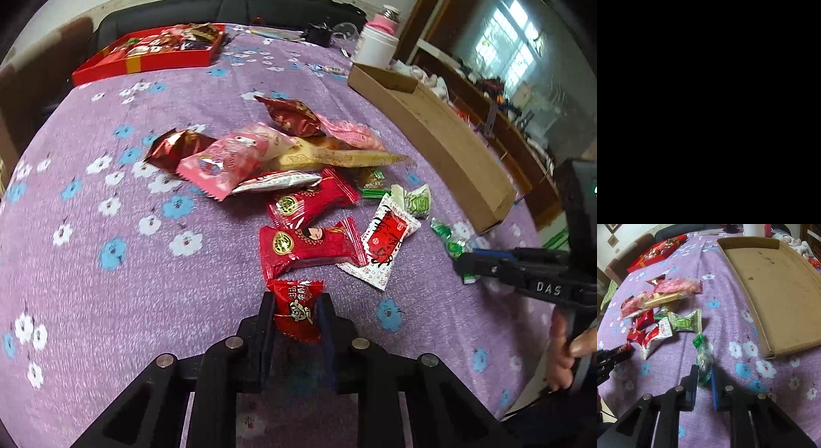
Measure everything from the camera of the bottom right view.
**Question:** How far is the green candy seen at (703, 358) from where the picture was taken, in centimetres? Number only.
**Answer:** 12.0

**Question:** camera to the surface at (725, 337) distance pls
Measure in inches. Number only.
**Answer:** 5.4

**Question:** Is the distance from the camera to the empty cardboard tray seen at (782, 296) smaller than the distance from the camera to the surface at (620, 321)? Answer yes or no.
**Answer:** yes

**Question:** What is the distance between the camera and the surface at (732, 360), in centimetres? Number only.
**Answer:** 12.5

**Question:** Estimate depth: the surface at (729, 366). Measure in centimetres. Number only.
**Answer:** 12.3

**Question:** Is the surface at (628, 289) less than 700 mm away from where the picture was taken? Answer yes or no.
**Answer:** yes

